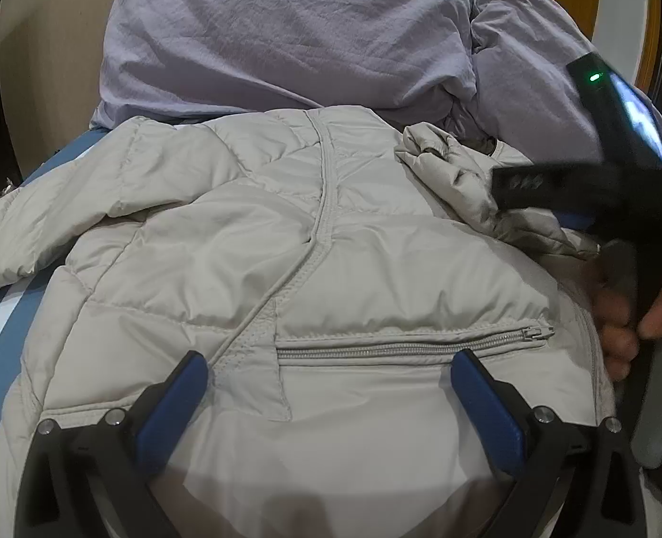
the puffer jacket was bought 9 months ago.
- What distance is point (441, 177) from the camera at?
- 0.199 m
- Estimate depth: point (423, 227).
- 0.167 m
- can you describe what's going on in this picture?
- a pale quilted jacket is spread out with its sleeves to either side, and soft lilac fabric is bunched up behind it. two dark gripper fingers with blue pads reach in from the bottom. on the right, a hand is holding a black device with a lit screen.
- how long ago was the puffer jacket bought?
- it was bought 9 months ago.
- Check which of the lilac duvet at (295, 40) and the beige quilted puffer jacket at (285, 259) is farther from the camera.
- the lilac duvet
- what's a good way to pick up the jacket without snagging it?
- pinch the fabric away from the zipper
- Work out how much farther the crumpled sleeve at (456, 173) lies from the camera than point (398, 458) does.
- 0.110 m
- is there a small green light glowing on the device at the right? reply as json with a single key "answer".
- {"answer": "yes"}
